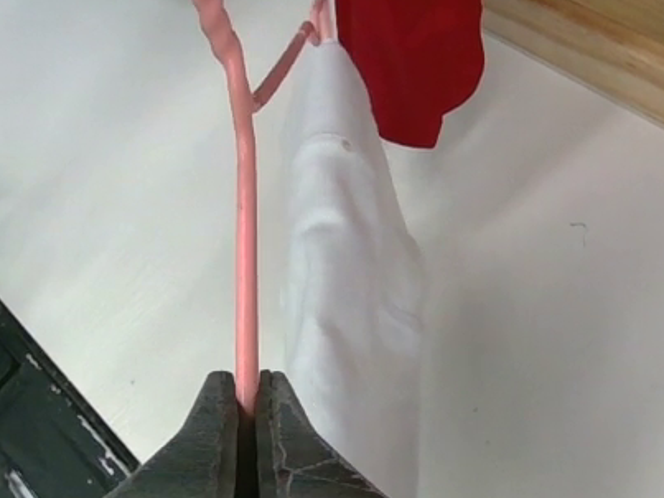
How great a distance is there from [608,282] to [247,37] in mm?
342

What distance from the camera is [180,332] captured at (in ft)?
1.628

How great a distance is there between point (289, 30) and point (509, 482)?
38.6 centimetres

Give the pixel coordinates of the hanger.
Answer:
(246, 236)

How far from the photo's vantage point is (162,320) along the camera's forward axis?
0.503m

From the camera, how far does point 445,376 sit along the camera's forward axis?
0.448m

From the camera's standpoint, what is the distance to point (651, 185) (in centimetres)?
47.9

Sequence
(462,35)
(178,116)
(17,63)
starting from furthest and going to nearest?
(17,63)
(178,116)
(462,35)

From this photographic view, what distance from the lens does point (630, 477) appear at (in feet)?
1.328

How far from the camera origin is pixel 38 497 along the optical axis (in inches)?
18.14

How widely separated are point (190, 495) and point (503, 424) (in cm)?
37.7

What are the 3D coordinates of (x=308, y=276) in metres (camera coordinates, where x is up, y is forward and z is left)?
(-0.011, 0.288, 0.010)

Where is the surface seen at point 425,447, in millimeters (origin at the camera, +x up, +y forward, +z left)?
(-121, 432, -56)

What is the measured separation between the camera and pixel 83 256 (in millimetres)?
540

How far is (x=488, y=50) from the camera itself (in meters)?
0.548

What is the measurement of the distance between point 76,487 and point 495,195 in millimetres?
346

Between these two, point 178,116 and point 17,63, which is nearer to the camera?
point 178,116

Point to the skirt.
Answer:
(355, 286)
